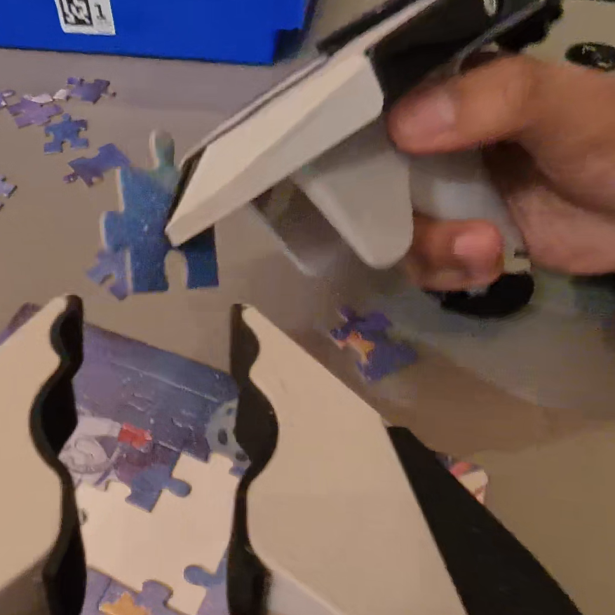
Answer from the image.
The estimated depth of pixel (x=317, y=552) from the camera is 7.2 cm.
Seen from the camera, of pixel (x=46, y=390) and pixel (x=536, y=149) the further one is pixel (x=536, y=149).
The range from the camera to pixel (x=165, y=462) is 21.2 cm.
